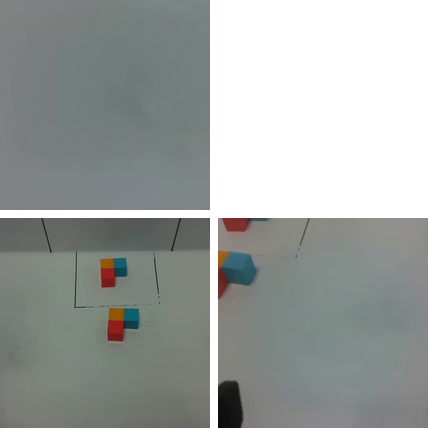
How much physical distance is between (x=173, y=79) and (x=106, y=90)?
0.051 meters

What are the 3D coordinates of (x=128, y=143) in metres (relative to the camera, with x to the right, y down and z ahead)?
(0.016, 0.027, 0.373)

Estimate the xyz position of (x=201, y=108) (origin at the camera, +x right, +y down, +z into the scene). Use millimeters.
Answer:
(71, 3, 386)

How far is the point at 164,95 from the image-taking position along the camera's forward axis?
39.4 centimetres

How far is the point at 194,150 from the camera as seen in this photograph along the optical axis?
369mm

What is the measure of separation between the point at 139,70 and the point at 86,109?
5.2 centimetres

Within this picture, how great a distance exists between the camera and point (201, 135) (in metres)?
0.374

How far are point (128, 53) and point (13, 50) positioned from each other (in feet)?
0.289

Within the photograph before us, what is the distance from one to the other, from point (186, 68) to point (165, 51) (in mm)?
23

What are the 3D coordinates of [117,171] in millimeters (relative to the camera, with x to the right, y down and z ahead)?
(9, 45, 362)

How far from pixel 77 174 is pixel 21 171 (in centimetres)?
3.7

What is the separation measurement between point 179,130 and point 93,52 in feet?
0.309

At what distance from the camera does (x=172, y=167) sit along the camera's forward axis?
36.2 cm

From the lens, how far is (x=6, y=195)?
356 mm

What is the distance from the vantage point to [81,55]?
0.416 meters

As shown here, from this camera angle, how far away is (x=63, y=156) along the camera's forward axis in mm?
370

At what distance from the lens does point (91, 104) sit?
15.42 inches

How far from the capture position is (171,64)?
0.409 m
